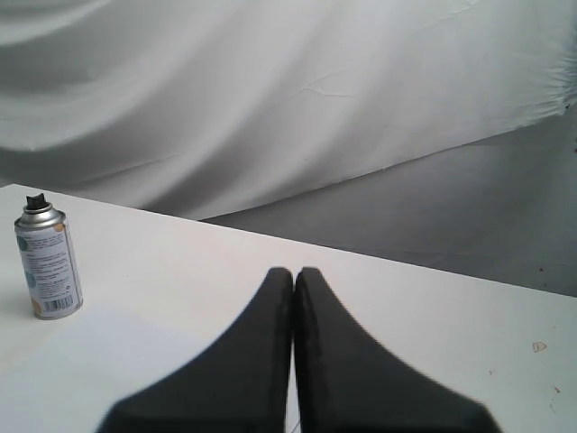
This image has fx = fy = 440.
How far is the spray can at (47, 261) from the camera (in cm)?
56.9
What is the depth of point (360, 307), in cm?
59.4
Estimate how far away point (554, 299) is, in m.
0.615
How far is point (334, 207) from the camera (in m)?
1.024
